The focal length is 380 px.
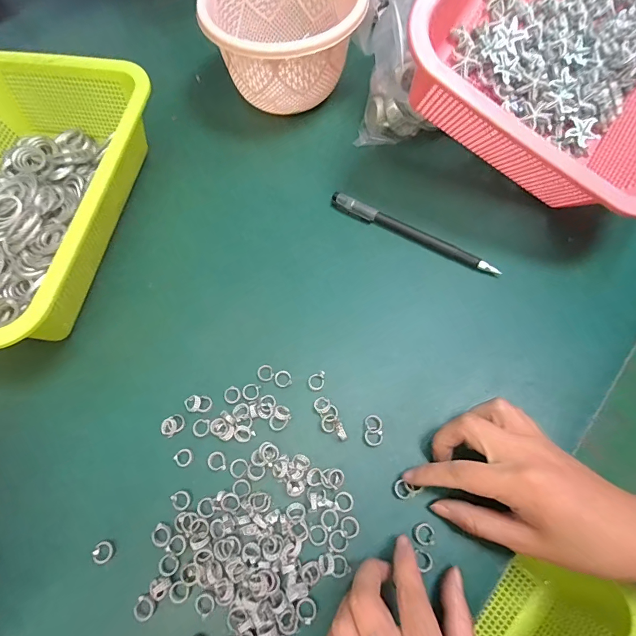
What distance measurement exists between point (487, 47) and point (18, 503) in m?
0.509

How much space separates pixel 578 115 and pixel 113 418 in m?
0.455

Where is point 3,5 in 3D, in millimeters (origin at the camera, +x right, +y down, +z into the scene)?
(-424, -419, 489)

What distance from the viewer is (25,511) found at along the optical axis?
25.1cm

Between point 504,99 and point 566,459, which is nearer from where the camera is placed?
point 566,459

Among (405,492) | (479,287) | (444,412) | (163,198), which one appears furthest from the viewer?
(163,198)

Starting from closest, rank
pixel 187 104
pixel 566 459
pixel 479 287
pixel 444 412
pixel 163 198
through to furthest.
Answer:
pixel 566 459, pixel 444 412, pixel 479 287, pixel 163 198, pixel 187 104

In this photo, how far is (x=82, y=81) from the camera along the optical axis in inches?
13.10

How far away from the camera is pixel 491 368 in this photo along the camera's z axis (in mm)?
299

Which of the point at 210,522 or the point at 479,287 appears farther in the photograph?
the point at 479,287

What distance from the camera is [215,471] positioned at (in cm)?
26.4

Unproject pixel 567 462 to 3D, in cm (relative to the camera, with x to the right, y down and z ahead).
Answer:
(14.5, 8.5, 23.2)

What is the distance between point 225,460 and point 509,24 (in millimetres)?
424

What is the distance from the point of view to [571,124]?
0.343 metres

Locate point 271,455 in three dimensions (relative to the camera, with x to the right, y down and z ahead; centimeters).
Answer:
(-3.4, 9.7, 26.4)

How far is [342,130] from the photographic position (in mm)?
389

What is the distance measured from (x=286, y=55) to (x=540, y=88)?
0.216 meters

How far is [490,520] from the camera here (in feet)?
0.756

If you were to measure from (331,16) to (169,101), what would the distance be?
0.190 meters

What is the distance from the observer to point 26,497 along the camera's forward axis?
0.255m

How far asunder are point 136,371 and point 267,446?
12.1 centimetres

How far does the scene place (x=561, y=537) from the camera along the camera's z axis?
0.694 feet

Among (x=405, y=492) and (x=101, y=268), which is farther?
(x=101, y=268)
